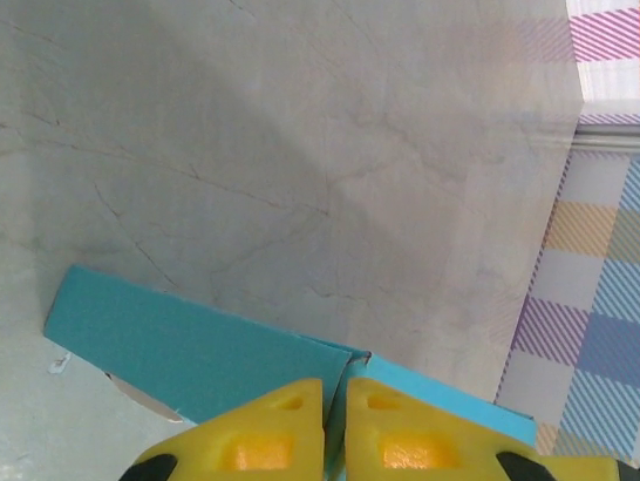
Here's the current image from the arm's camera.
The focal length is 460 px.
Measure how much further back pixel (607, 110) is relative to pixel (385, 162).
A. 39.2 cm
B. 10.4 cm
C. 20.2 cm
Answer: A. 39.2 cm
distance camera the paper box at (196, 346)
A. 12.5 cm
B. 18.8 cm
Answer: A. 12.5 cm
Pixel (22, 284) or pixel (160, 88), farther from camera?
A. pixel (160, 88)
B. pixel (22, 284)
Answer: A. pixel (160, 88)
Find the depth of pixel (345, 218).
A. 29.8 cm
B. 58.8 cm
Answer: A. 29.8 cm
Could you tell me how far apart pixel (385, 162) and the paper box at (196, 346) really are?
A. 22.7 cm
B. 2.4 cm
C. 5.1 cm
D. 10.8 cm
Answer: A. 22.7 cm
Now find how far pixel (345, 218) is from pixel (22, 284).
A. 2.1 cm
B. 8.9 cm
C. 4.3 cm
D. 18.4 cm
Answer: D. 18.4 cm
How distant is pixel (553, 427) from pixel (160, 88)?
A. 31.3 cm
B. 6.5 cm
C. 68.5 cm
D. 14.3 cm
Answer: C. 68.5 cm
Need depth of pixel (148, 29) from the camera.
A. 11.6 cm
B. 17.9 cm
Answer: B. 17.9 cm
